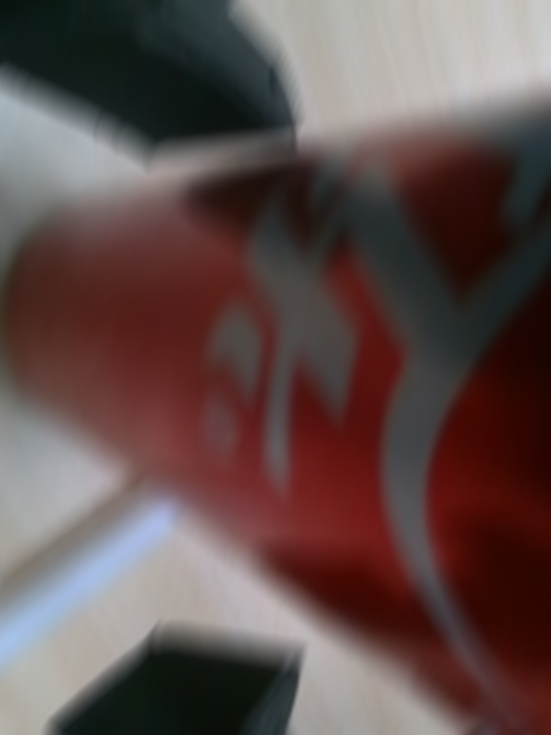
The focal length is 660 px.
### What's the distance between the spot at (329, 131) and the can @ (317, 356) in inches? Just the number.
5.2

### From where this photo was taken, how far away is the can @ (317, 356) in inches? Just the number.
2.4

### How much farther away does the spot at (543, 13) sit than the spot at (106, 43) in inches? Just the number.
6.0

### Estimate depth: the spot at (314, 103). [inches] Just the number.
6.7

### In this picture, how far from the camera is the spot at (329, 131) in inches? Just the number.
6.9

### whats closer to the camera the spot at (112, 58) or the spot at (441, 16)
spot at (112, 58)

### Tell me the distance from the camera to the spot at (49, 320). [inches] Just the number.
4.6

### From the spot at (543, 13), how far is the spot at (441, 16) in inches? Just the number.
2.1

